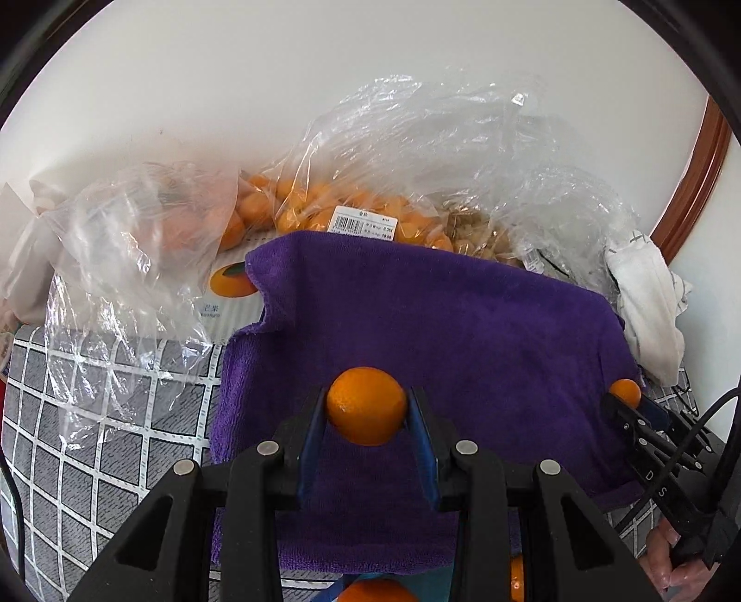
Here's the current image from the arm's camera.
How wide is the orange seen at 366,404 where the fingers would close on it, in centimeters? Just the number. 3.2
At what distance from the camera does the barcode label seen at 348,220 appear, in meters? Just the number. 0.235
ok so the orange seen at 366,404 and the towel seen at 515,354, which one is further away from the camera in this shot towel
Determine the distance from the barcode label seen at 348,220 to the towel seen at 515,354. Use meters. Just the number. 0.180
